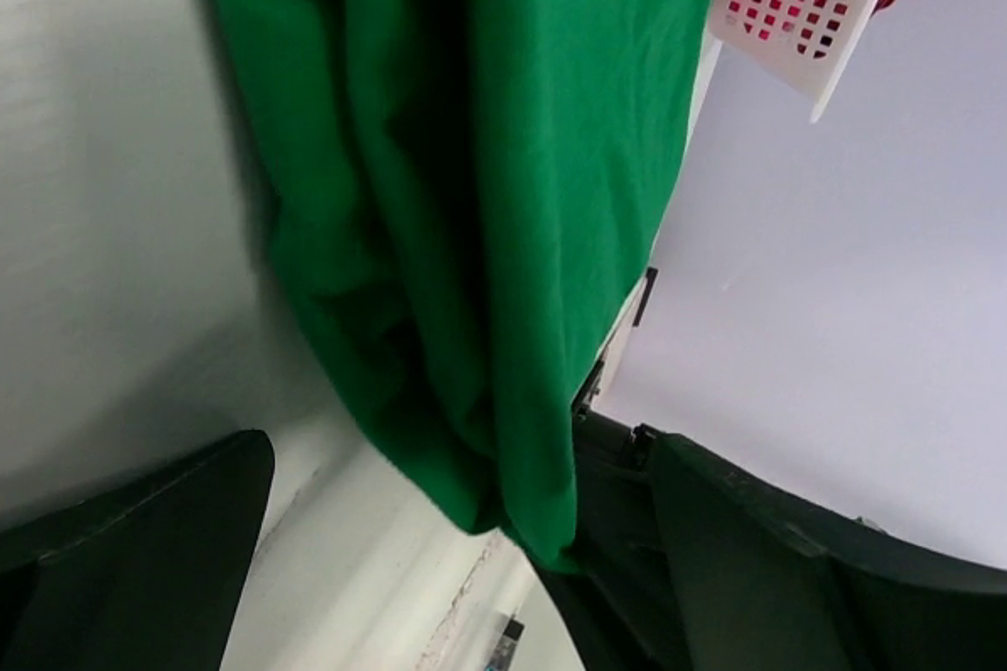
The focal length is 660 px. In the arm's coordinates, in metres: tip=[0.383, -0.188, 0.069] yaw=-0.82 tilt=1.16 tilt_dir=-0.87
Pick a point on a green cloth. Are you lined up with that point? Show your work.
Green cloth: at (469, 117)
Where the gripper would land if lowered vertically: (388, 415)
Error right in the image ≈ 0.030 m
Error up in the image ≈ 0.063 m
Image right, in the arm's axes = (cos(yaw), sin(yaw)) = (cos(-0.82), sin(-0.82)) = (0.682, -0.731)
Image up, in the arm's axes = (-sin(yaw), cos(yaw)) = (0.731, 0.682)
Move = error right × image right + error up × image up = 0.030 × (0.682, -0.731) + 0.063 × (0.731, 0.682) = (0.067, 0.021) m
Goal = tip + move = (0.383, -0.188) + (0.067, 0.021) = (0.450, -0.167) m
Length of the move = √(0.067² + 0.021²) = 0.070 m
Lined up (within 0.02 m)? 0.070 ≥ 0.02, so no
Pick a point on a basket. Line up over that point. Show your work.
Basket: at (796, 10)
Where the gripper would land if lowered vertically: (388, 415)
Error right in the image ≈ 0.435 m
Error up in the image ≈ -0.079 m (measured parallel to the ground, though from here the point appears above the landing spot)
Image right, in the arm's axes = (cos(yaw), sin(yaw)) = (cos(-0.82), sin(-0.82)) = (0.682, -0.731)
Image up, in the arm's axes = (-sin(yaw), cos(yaw)) = (0.731, 0.682)
Move = error right × image right + error up × image up = 0.435 × (0.682, -0.731) + (-0.079) × (0.731, 0.682) = (0.239, -0.372) m
Goal = tip + move = (0.383, -0.188) + (0.239, -0.372) = (0.622, -0.560) m
Length of the move = √(0.239² + (-0.372)²) = 0.442 m
Lined up to begin with (within 0.02 m)? 0.442 ≥ 0.02, so no
